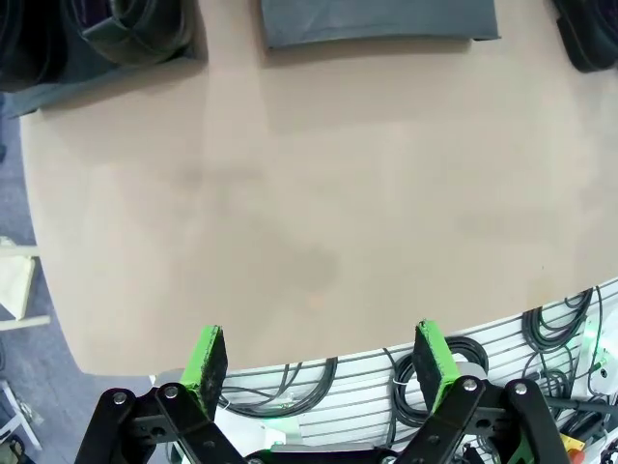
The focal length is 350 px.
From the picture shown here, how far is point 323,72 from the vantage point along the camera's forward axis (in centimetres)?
31.4

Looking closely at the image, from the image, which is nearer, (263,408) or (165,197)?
(165,197)

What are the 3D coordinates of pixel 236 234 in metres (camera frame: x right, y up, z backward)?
(-0.070, 0.000, -0.339)

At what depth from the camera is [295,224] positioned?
33.9 cm

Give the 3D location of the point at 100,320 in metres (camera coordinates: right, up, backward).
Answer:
(-0.242, -0.101, -0.352)

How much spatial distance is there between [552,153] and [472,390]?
1.215 feet

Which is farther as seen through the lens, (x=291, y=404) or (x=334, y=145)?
(x=291, y=404)

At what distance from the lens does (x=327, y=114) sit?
0.32 metres

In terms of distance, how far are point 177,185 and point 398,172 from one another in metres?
0.22

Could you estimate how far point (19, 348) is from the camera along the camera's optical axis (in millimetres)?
1289

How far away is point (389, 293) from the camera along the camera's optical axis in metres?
0.35

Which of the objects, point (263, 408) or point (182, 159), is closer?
point (182, 159)

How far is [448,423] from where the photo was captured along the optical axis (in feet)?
0.26

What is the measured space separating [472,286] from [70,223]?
1.500ft

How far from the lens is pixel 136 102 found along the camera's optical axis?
0.31m

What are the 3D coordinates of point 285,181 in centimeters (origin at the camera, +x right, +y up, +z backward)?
(-2.1, 5.0, -33.2)

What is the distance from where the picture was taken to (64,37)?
228 mm

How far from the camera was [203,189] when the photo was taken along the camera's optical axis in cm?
33.1

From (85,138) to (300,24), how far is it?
25.4cm

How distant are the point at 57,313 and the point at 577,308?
2.813 feet

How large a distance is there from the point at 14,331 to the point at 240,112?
5.973ft
